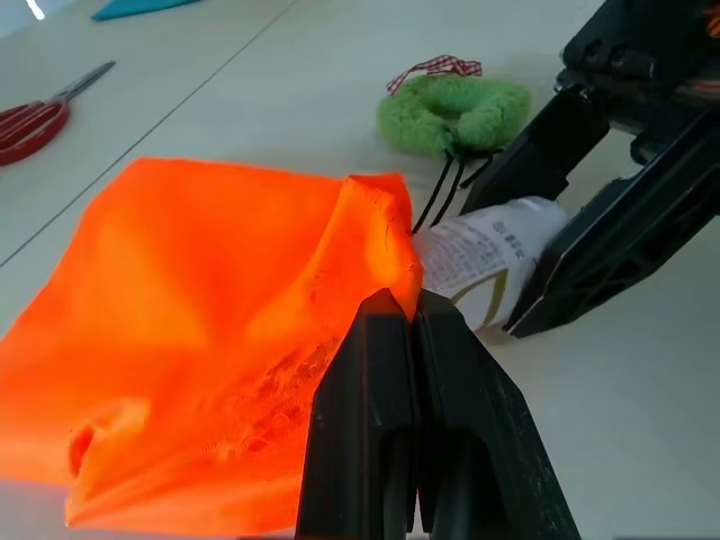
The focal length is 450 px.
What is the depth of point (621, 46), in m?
0.119
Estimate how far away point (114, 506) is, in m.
0.120
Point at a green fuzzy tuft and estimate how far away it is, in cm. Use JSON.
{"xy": [439, 115], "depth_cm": 23.7}
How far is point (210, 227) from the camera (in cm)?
16.5
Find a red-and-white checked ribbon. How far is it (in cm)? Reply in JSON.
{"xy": [441, 64], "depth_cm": 23.5}
